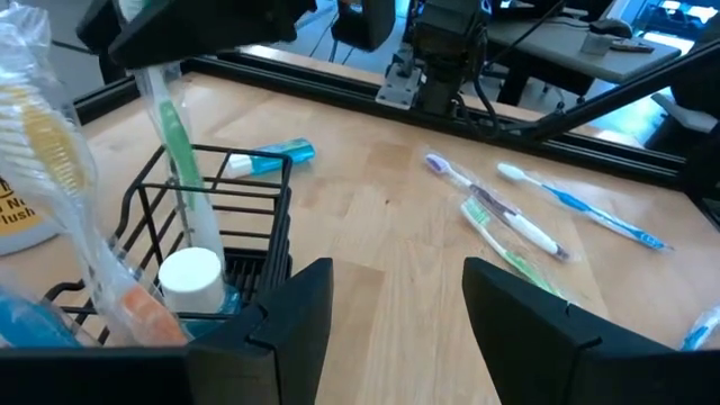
Q1. From where this photo was taken, how far away is the wrapped green toothbrush at 169,124 (mm)? Roughly is fine. Don't use digits.
A1. One hundred sixty-nine millimetres.

Q2. How much left-right adjustment before the fingers are lined up with the wrapped green toothbrush at 169,124 (mm)? Roughly is fine. Don't use digits.
A2. One hundred one millimetres left.

Q3. What vertical correction in the tool frame aligns the tool tip with the wrapped green toothbrush at 169,124 (mm)? Roughly is fine. Don't use digits.
A3. Thirty-four millimetres up.

